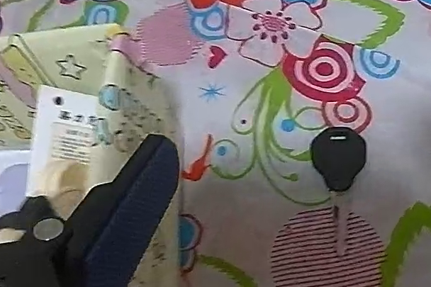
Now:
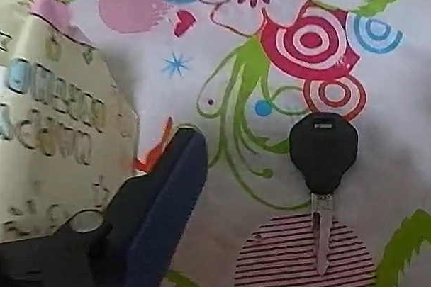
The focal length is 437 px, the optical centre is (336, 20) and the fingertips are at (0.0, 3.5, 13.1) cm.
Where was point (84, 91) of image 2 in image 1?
[150, 111]
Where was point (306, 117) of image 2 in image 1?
[324, 131]
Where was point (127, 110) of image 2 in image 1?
[177, 128]
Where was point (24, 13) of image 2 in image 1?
[103, 49]
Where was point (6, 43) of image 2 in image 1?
[81, 73]
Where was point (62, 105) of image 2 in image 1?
[138, 121]
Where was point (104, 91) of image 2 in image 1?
[162, 112]
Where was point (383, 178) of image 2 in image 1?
[388, 178]
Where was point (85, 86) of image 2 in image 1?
[151, 107]
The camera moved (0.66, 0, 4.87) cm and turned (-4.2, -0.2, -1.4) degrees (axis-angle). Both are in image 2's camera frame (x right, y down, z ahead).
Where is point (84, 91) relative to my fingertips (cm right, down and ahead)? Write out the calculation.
Same point in image 1: (150, 111)
Lens distortion: too large to triangulate
Estimated depth ≈ 13.9 cm
Right of the camera ≈ -9.2 cm
Down from the camera ≈ 2.6 cm
Offset = (right, down, depth) - fingertips = (-9.2, 2.6, 13.9) - (0.0, 3.5, 13.1) = (-9.2, -0.9, 0.8) cm
Would the fingertips close on that exact spot? no
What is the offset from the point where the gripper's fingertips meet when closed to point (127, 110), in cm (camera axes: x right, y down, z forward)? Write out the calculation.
Same point in image 1: (177, 128)
Lens distortion: too large to triangulate
Estimated depth ≈ 18.3 cm
Right of the camera ≈ -9.7 cm
Down from the camera ≈ 4.2 cm
Offset = (right, down, depth) - fingertips = (-9.7, 4.2, 18.3) - (0.0, 3.5, 13.1) = (-9.7, 0.7, 5.2) cm
Would the fingertips close on that exact spot? no
